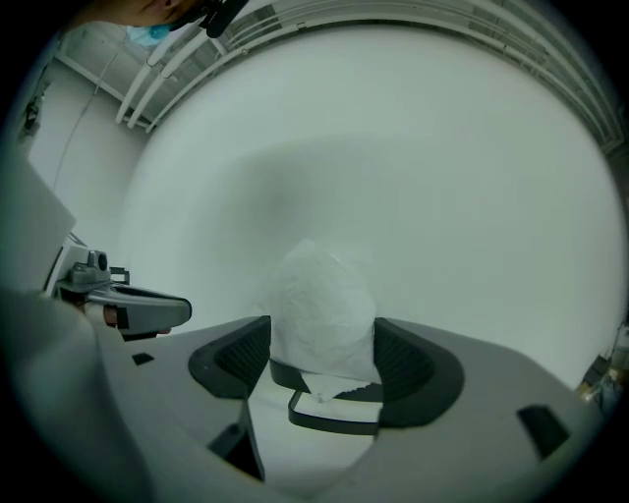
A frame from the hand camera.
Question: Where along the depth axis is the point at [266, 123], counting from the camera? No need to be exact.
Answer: The estimated depth of the point at [266, 123] from the camera is 28 cm.

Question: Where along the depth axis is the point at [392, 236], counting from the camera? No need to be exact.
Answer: The estimated depth of the point at [392, 236] from the camera is 19 cm.

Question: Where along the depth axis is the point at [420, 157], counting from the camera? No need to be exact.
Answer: The estimated depth of the point at [420, 157] from the camera is 19 cm.

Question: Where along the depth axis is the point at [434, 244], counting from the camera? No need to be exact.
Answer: The estimated depth of the point at [434, 244] from the camera is 17 cm.

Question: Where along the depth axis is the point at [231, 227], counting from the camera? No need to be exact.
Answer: The estimated depth of the point at [231, 227] from the camera is 25 cm.

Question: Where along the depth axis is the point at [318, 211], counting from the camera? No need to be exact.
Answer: The estimated depth of the point at [318, 211] from the camera is 22 cm.

